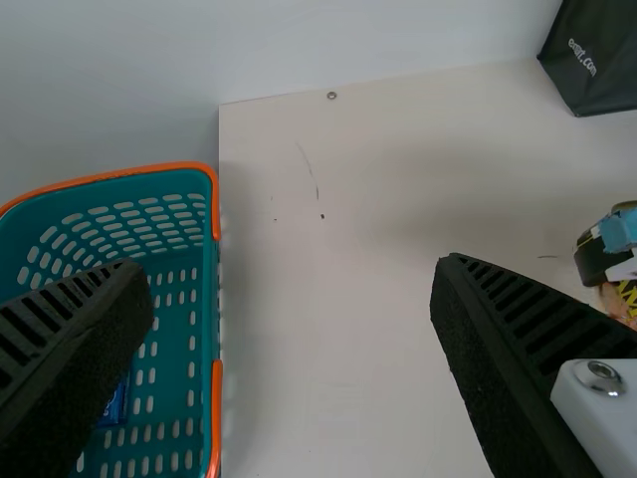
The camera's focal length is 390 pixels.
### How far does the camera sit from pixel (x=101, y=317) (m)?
Around 0.087 m

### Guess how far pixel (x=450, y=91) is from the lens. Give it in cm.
Around 55.3 cm

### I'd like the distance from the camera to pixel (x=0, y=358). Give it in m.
Around 0.074 m

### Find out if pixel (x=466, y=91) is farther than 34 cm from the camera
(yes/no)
Yes

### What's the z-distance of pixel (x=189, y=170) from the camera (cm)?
Around 46.2 cm

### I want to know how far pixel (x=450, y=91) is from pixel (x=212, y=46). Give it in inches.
Around 13.1 in

